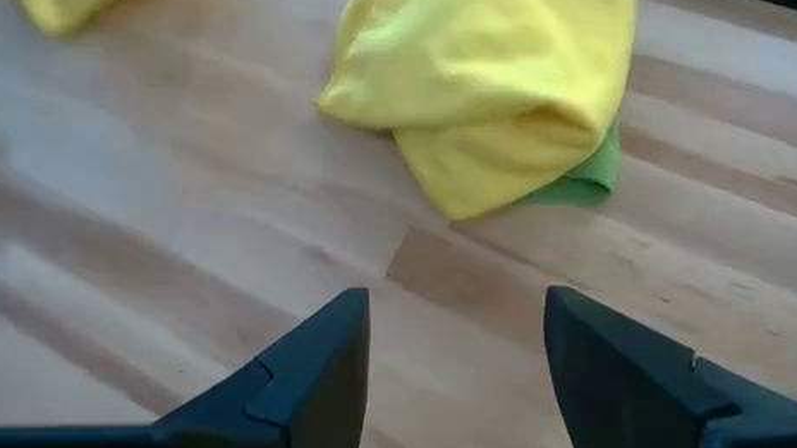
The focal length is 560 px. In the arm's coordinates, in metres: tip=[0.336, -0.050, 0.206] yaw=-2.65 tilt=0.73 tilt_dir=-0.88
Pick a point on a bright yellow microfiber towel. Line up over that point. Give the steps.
Bright yellow microfiber towel: at (488, 35)
Going straight down, the gripper lands at: (502, 382)
Offset right in the picture ≈ 0.004 m
Offset up in the picture ≈ 0.176 m
Picture right, in the arm's axes = (cos(yaw), sin(yaw)) = (cos(-2.65), sin(-2.65)) = (-0.882, -0.472)
Picture up, in the arm's axes = (-sin(yaw), cos(yaw)) = (0.472, -0.882)
Move = offset right × picture right + offset up × picture up = 0.004 × (-0.882, -0.472) + 0.176 × (0.472, -0.882) = (0.080, -0.157) m
New position = tip + move = (0.336, -0.050) + (0.080, -0.157) = (0.416, -0.207) m
Distance to move = √(0.080² + (-0.157)²) = 0.176 m
Lined up before the move (within 0.02 m)? 0.176 ≥ 0.02, so no
